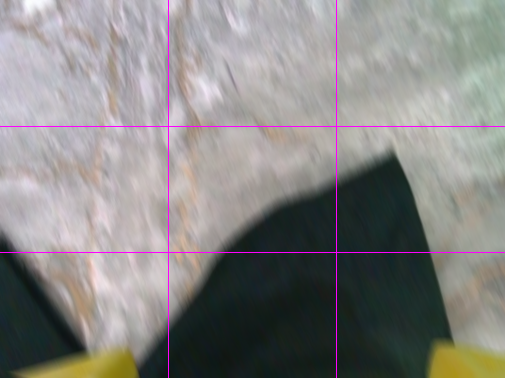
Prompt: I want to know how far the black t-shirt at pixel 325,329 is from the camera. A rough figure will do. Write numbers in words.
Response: thirteen centimetres

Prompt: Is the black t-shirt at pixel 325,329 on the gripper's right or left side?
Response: right

